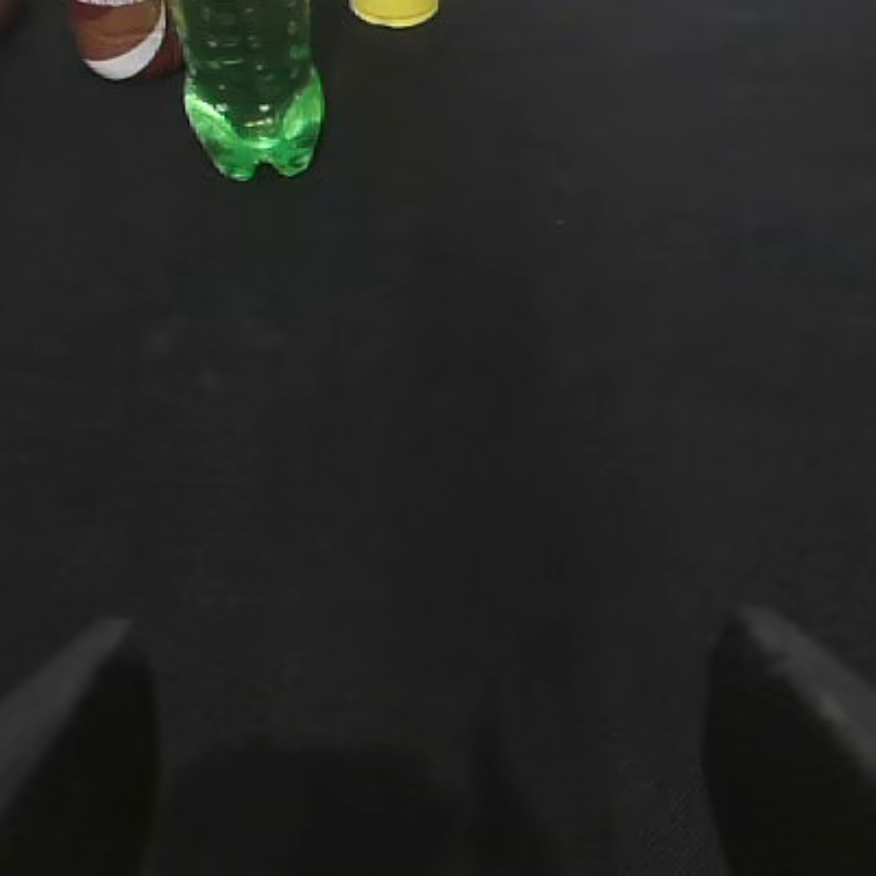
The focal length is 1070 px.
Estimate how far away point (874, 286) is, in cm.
45.6
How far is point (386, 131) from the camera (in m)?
0.524
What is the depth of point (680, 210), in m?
0.487
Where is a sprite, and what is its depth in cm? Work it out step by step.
Position in the image: (253, 94)
Edges: (186, 89), (316, 73)
Size in pixels = sqrt((316 - 186)**2 + (89 - 73)**2) = 131 px
Actual size ~ 5.8 cm
Distance from the camera = focal length * actual size / size in pixels = 1070 * 5.8 / 131 = 47.4 cm
